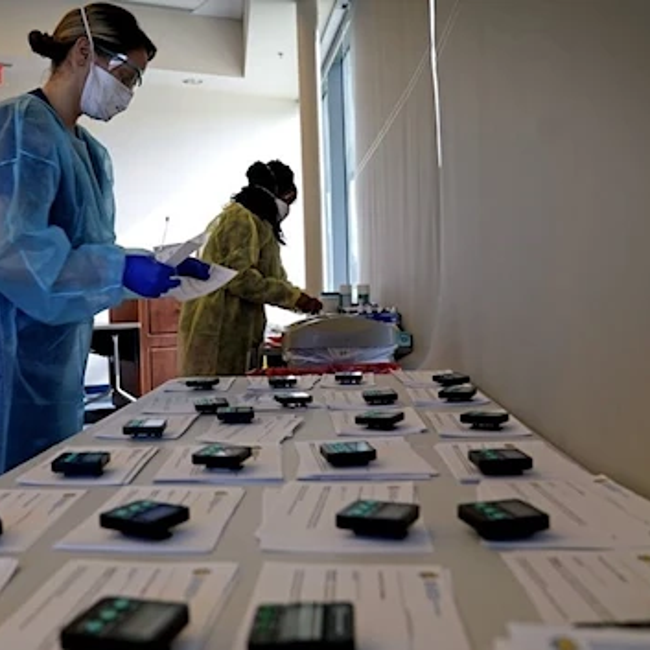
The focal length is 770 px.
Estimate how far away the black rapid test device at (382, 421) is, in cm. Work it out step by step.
Endpoints: (354, 420), (403, 420)
Actual size ≈ 6.9 cm
Apparent size = 403 − 354 = 49 px
Distance from the camera = focal length × actual size ÷ apparent size = 770 × 6.9 ÷ 49 = 108.4 cm
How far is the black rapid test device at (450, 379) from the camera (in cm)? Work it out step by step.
Endpoints: (433, 380), (469, 376)
Actual size ≈ 7.1 cm
Apparent size = √((469 − 433)² + (380 − 376)²) = 36 px
Distance from the camera = focal length × actual size ÷ apparent size = 770 × 7.1 ÷ 36 = 151.9 cm
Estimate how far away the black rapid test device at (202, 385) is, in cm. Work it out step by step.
Endpoints: (184, 384), (218, 384)
Actual size ≈ 7.4 cm
Apparent size = 218 − 184 = 34 px
Distance from the camera = focal length × actual size ÷ apparent size = 770 × 7.4 ÷ 34 = 167.6 cm
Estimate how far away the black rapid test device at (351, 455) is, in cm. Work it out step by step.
Endpoints: (321, 455), (377, 452)
Actual size ≈ 6.2 cm
Apparent size = √((377 − 321)² + (455 − 452)²) = 56 px
Distance from the camera = focal length × actual size ÷ apparent size = 770 × 6.2 ÷ 56 = 85.2 cm
